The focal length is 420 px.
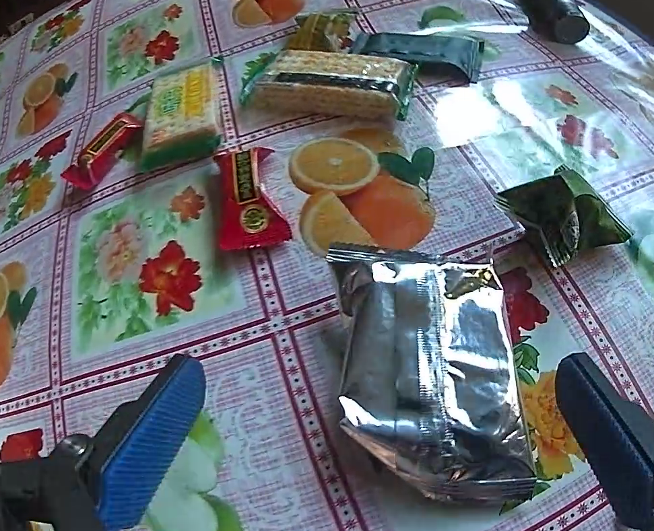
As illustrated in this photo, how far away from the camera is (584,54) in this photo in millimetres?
253

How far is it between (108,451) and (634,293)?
20.2 centimetres

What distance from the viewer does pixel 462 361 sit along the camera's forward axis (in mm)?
131

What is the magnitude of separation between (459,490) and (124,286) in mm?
176

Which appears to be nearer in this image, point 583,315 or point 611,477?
point 611,477

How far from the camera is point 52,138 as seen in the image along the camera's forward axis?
285 mm

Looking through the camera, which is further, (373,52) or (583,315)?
(373,52)

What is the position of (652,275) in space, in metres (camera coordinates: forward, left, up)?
(0.152, -0.153, -0.007)

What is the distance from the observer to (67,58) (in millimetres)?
325

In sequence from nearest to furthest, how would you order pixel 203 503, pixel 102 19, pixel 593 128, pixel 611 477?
pixel 611 477, pixel 203 503, pixel 593 128, pixel 102 19

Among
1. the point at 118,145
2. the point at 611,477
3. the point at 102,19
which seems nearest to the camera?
the point at 611,477

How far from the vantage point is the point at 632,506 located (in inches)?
2.21

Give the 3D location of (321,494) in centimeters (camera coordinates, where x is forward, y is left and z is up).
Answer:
(13.4, 0.4, -8.3)

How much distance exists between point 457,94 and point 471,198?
0.087m

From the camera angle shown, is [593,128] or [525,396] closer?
[525,396]

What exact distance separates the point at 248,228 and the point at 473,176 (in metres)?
0.115

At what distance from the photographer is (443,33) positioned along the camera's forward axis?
279 millimetres

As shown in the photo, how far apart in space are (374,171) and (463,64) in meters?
0.111

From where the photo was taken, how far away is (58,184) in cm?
24.8

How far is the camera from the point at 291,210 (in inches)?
8.00

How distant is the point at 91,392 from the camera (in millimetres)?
165

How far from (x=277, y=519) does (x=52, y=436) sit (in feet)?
0.384

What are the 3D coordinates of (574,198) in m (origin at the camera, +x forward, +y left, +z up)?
(0.145, -0.099, 0.027)
